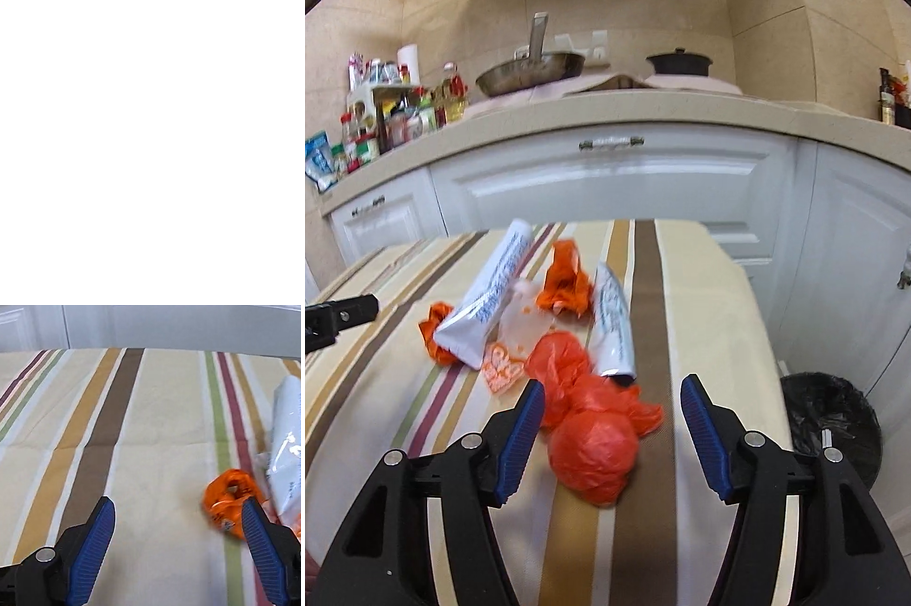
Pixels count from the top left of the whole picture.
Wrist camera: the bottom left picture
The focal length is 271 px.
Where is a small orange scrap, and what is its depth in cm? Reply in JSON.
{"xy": [229, 498], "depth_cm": 18.2}
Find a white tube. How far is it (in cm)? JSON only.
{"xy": [291, 451], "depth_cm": 18.7}
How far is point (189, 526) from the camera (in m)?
0.195
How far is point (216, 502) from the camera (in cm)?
18.5
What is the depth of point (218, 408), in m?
0.303
